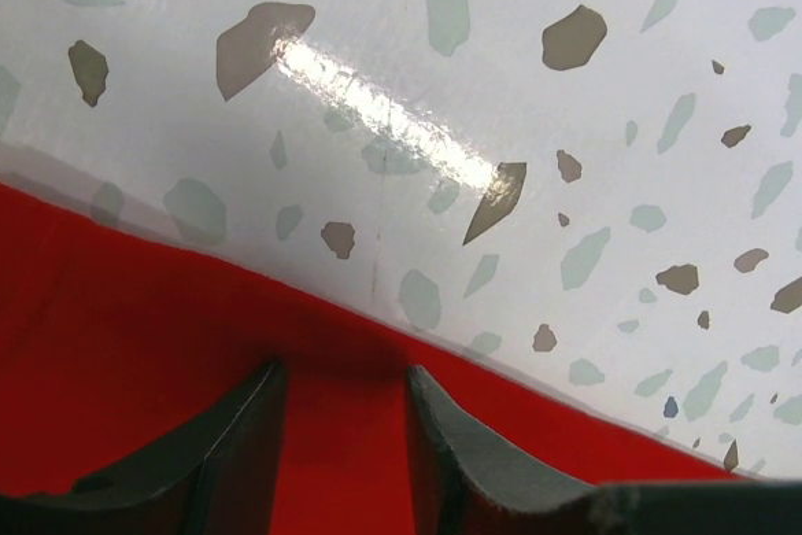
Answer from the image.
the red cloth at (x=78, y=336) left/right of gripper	Left
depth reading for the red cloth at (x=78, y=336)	0.13 m
